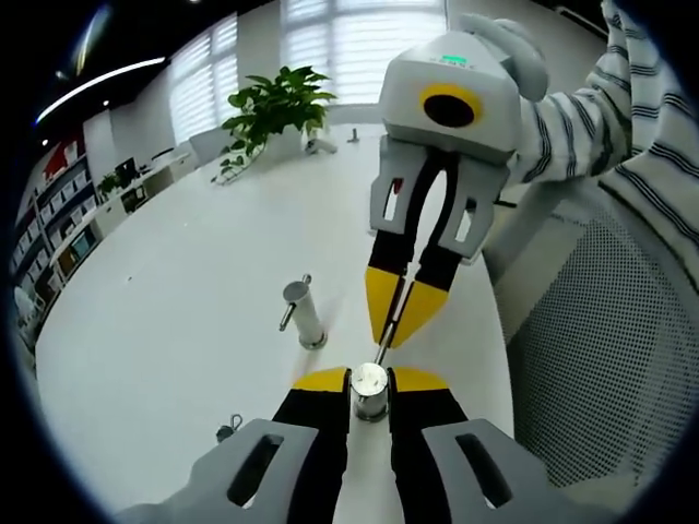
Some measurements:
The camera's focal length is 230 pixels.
How far is point [209, 137] from me, looking through this camera? I need it in centimeters. Answer in JSON.

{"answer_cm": 95.1}

I'd like the distance from the camera to the leafy plant located at [274, 104]. I need it in centimeters. Answer in JSON.

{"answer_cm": 55.2}

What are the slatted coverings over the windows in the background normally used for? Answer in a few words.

blocking or controlling sunlight

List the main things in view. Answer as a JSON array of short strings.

["white table", "two grippers with yellow tips", "metal cylinders", "green leafy plant", "windows with blinds", "shelves", "person's arm in a sleeve"]

Please report the distance between the lens and point [357, 449]. I need it in centimeters. Answer in JSON.

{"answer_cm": 12.7}

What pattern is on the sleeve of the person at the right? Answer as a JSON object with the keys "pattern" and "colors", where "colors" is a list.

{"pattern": "striped", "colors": ["white", "black"]}

